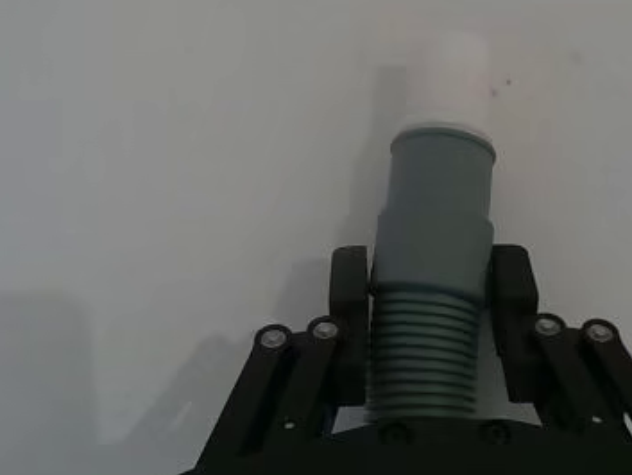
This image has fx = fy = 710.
nearest to cam (the surface at (181, 226)|the surface at (316, 345)):
The surface at (316, 345)
farther from camera (the surface at (11, 88) vs the surface at (452, 386)):
The surface at (11, 88)
the surface at (262, 373) depth:
147 millimeters
true distance the surface at (11, 88) to the surface at (452, 386):
140 millimeters
the surface at (119, 94) distance from viewpoint:
196 millimeters
measured distance the surface at (262, 373) to the surface at (119, 94):
92 millimeters
estimated depth of the surface at (543, 120):
183 millimeters
